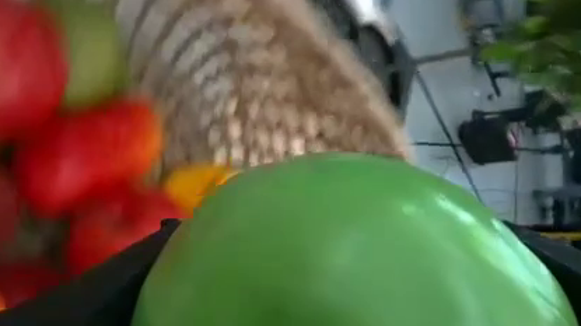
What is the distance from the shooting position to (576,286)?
0.249 feet

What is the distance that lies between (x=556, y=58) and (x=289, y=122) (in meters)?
0.257

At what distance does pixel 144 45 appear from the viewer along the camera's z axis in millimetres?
366

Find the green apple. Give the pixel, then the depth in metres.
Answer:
(346, 283), 0.072 metres

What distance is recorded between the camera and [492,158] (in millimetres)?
3898

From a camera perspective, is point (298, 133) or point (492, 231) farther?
point (298, 133)

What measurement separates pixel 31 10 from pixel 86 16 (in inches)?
2.21

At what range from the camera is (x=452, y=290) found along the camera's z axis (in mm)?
73

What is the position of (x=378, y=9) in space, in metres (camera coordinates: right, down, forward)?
(0.156, -0.272, 0.795)

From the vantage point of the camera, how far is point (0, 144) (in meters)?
0.236

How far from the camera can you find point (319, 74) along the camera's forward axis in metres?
0.234

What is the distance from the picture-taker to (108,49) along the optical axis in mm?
274

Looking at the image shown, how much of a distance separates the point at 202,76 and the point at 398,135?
0.222m

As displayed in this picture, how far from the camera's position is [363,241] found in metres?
0.076

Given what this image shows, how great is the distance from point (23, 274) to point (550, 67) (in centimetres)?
44.6

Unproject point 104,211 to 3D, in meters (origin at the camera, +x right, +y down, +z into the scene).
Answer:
(-0.108, 0.029, 0.267)
